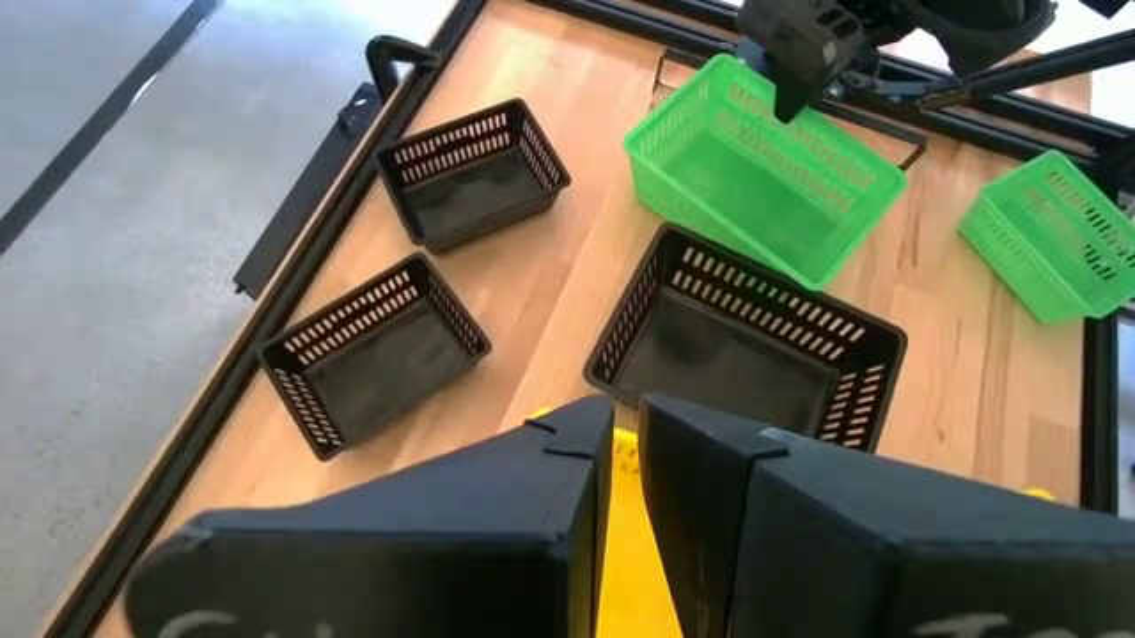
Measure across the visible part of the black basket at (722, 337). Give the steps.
Real size ≈ 15.7 cm
Edge pixels: (622, 300), (884, 421)
Size in the image = √((884 − 622)² + (421 − 300)²) = 289 px
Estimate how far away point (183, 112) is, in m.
1.628
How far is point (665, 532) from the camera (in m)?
0.085
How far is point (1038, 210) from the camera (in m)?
0.597
